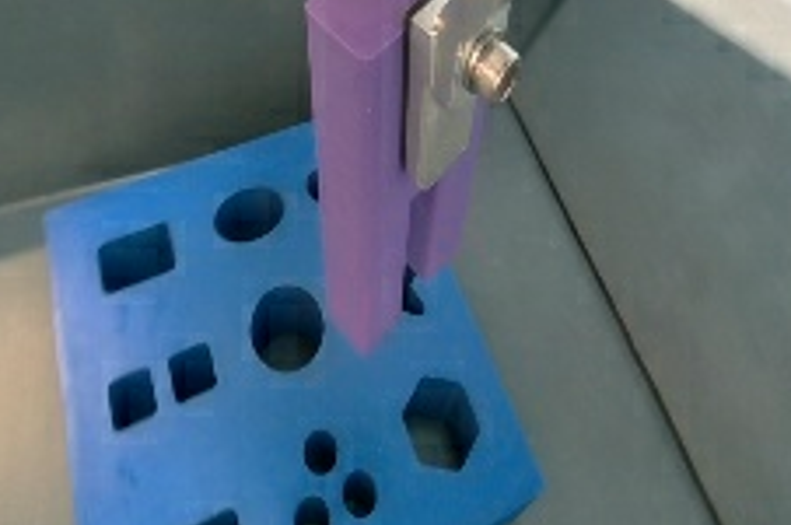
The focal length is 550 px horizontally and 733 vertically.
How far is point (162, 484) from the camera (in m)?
0.276
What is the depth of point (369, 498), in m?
0.299
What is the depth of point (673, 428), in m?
0.367
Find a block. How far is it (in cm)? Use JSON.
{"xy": [250, 484], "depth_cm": 28.0}
